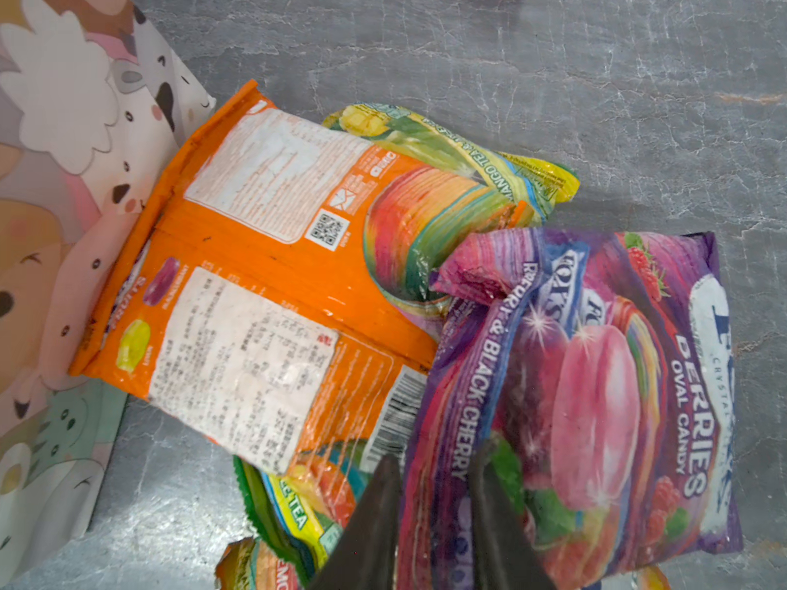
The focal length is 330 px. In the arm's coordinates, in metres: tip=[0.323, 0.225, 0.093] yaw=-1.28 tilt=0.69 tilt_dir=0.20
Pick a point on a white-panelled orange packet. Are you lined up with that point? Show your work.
White-panelled orange packet: pixel (265, 286)
Going straight down, the gripper lands at: (429, 473)
Error right in the picture ~ -0.055 m
Error up in the picture ~ 0.053 m
Picture right, in the arm's axes = (cos(yaw), sin(yaw)) = (cos(-1.28), sin(-1.28)) = (0.287, -0.958)
Picture up, in the arm's axes = (-sin(yaw), cos(yaw)) = (0.958, 0.287)
Move = error right * picture right + error up * picture up = -0.055 * (0.287, -0.958) + 0.053 * (0.958, 0.287) = (0.035, 0.068) m
Target = tip + move = (0.323, 0.225) + (0.035, 0.068) = (0.358, 0.293) m
Distance to move = sqrt(0.035**2 + 0.068**2) = 0.076 m
Lined up (within 0.02 m)? 0.076 >= 0.02, so no
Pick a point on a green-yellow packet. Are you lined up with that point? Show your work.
Green-yellow packet: pixel (459, 148)
Going straight down, the gripper lands at: (429, 473)
Error right in the picture ~ 0.017 m
Error up in the picture ~ 0.121 m
Picture right, in the arm's axes = (cos(yaw), sin(yaw)) = (cos(-1.28), sin(-1.28)) = (0.287, -0.958)
Picture up, in the arm's axes = (-sin(yaw), cos(yaw)) = (0.958, 0.287)
Move = error right * picture right + error up * picture up = 0.017 * (0.287, -0.958) + 0.121 * (0.958, 0.287) = (0.121, 0.018) m
Target = tip + move = (0.323, 0.225) + (0.121, 0.018) = (0.444, 0.243) m
Distance to move = sqrt(0.121**2 + 0.018**2) = 0.122 m
Lined up (within 0.02 m)? 0.122 >= 0.02, so no
